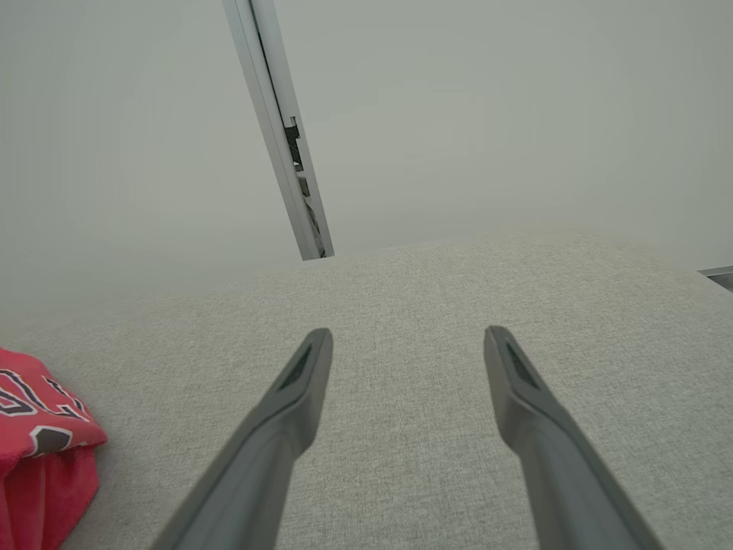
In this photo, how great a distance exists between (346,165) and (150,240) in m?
0.390

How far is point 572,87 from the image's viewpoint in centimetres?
62.2

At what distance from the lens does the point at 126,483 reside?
214 millimetres

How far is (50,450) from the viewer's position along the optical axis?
0.596 ft

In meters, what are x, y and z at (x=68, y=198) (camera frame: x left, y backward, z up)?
(0.524, -0.692, 0.134)

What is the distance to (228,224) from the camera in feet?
2.376

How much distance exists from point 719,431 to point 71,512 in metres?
0.331

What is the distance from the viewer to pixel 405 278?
0.373 metres

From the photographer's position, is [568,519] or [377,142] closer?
[568,519]

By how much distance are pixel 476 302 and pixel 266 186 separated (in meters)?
0.502

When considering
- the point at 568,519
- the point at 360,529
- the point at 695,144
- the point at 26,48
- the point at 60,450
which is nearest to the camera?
the point at 568,519

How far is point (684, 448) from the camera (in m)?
0.168

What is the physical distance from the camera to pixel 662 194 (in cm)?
71.2

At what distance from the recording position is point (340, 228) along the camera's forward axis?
2.447 ft

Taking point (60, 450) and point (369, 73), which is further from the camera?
point (369, 73)

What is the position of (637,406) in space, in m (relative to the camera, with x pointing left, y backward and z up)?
(-0.150, -0.194, -0.073)

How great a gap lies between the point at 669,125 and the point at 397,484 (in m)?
0.823

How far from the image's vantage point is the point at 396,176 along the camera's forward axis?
0.697 m

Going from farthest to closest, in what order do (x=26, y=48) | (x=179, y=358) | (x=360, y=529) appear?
(x=26, y=48) > (x=179, y=358) > (x=360, y=529)

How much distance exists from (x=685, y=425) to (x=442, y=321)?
0.537 feet

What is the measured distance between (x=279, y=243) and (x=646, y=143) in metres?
0.733

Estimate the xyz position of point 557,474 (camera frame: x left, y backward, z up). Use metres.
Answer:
(-0.033, -0.062, -0.035)

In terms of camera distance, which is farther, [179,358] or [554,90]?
[554,90]
